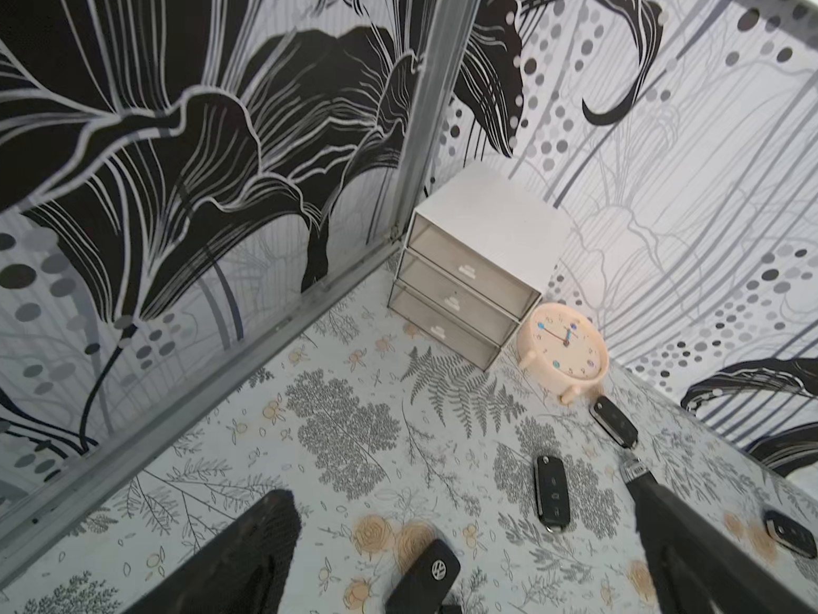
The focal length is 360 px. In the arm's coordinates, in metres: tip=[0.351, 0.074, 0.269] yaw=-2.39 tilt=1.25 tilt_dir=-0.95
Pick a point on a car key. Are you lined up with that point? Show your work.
Car key: pixel (551, 476)
Where the gripper would land if lowered straight down: (340, 605)
Error right in the image ~ 0.196 m
Error up in the image ~ 0.104 m
Image right, in the arm's axes = (cos(yaw), sin(yaw)) = (cos(-2.39), sin(-2.39)) = (-0.731, -0.683)
Image up, in the arm's axes = (-sin(yaw), cos(yaw)) = (0.683, -0.731)
Move = error right * image right + error up * image up = 0.196 * (-0.731, -0.683) + 0.104 * (0.683, -0.731) = (-0.072, -0.210) m
Target = tip + move = (0.351, 0.074) + (-0.072, -0.210) = (0.279, -0.136) m
Distance to move = sqrt((-0.072)**2 + (-0.210)**2) = 0.222 m
Lined up (within 0.02 m)? 0.222 >= 0.02, so no
